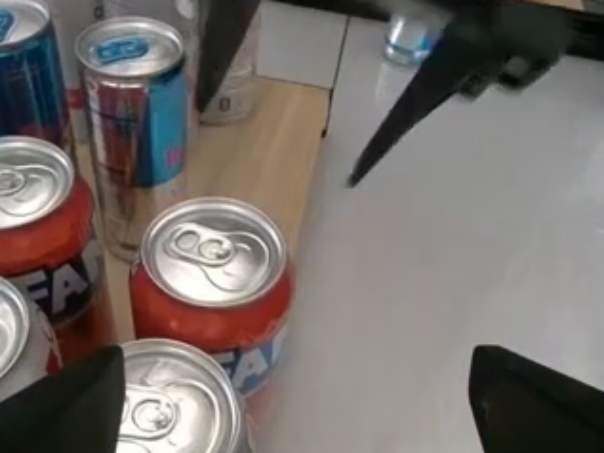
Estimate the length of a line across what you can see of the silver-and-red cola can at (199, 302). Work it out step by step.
True span ≈ 6.0 cm
Opposite edges: (130, 287), (287, 321)
Apparent span = √((287 − 130)² + (321 − 287)²) = 161 px
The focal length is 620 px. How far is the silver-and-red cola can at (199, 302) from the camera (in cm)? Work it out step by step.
Distance = focal length × true span ÷ apparent span = 620 × 6.0 ÷ 161 = 23.1 cm
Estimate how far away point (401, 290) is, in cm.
43.6
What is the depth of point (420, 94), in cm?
26.2
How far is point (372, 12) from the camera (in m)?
0.670
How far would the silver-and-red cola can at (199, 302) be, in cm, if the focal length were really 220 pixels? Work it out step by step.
Distance = focal length × true span ÷ apparent span = 220 × 6.0 ÷ 161 = 8.2 cm
